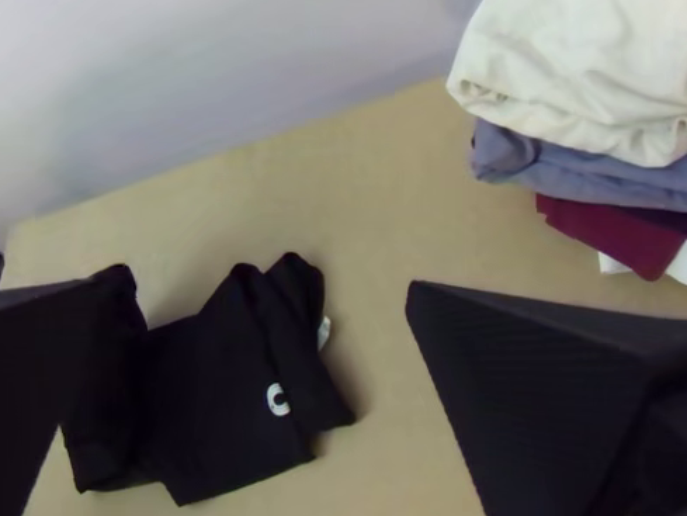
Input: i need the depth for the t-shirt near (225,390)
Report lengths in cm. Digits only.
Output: 44.7
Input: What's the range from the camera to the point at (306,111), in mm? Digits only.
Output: 638
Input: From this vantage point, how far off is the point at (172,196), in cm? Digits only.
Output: 60.2
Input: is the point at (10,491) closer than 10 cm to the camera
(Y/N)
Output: Y
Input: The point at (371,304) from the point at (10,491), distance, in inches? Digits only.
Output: 14.7
